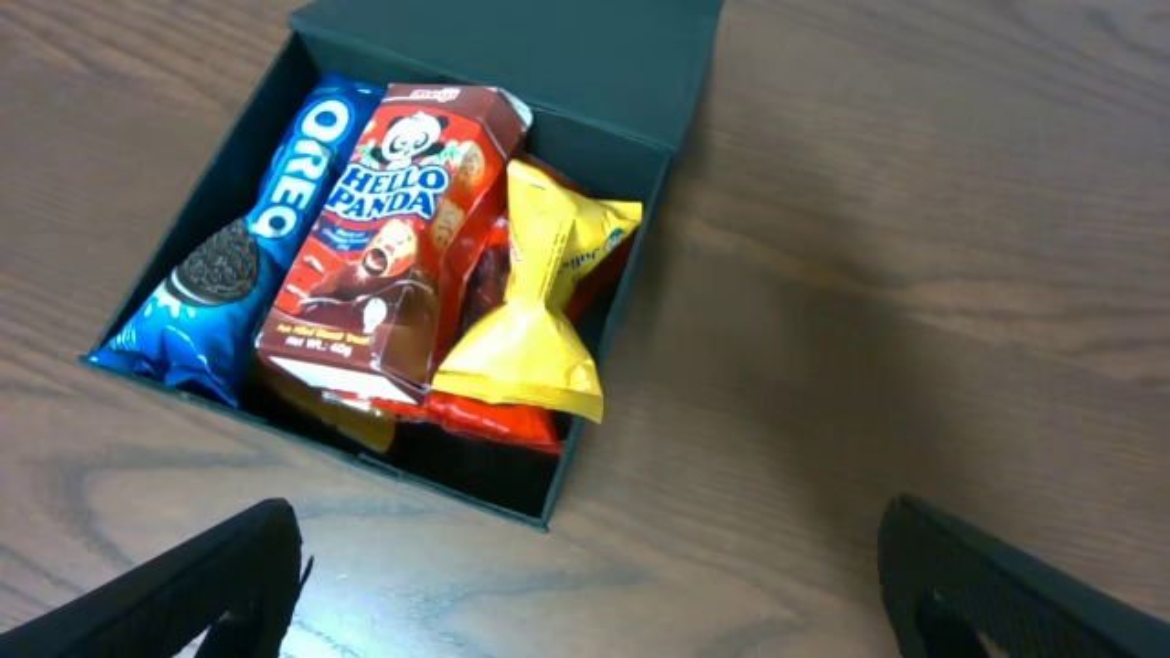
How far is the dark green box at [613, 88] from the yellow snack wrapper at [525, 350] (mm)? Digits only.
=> 155
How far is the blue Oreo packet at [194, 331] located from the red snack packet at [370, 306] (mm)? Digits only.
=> 70
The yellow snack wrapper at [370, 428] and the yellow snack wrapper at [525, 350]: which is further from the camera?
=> yellow snack wrapper at [370, 428]
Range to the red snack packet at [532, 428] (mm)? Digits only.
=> 278
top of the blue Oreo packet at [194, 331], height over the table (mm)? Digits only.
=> 94
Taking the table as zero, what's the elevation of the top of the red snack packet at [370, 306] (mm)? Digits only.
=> 108
